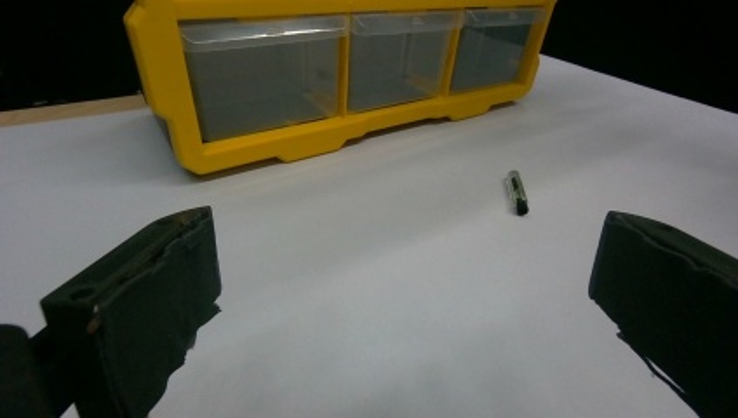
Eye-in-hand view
depth to the spot at pixel (455,314):
20.2 cm
front-most of the spot at pixel (246,72), the spot at pixel (322,350):
the spot at pixel (322,350)
d(the spot at pixel (166,201), the spot at pixel (246,72)):
10.5 cm
which farther the spot at pixel (592,350) vs the spot at pixel (615,112):
the spot at pixel (615,112)
camera depth of the spot at pixel (166,201):
25.9 cm
the spot at pixel (364,110) distance from lens:
34.1 cm
